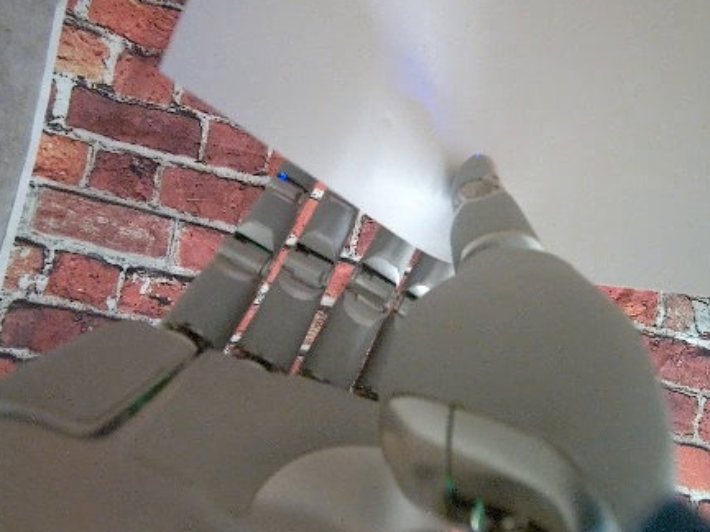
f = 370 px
The range from the camera to the point at (664,324) is 53cm.
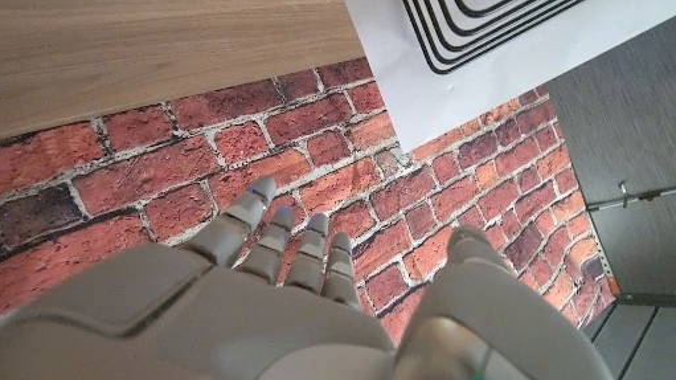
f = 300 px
The range from the camera to the point at (150,48) is 38cm.
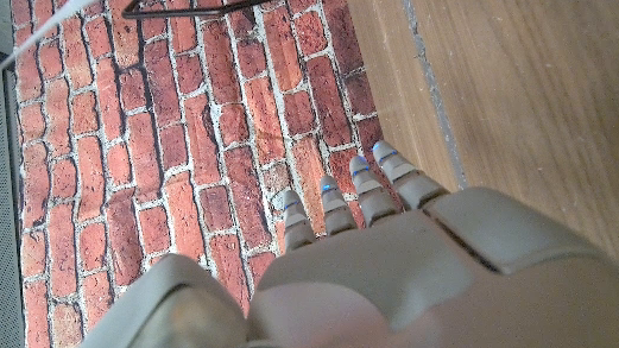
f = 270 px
The range from the camera to the point at (130,160) is 57cm.
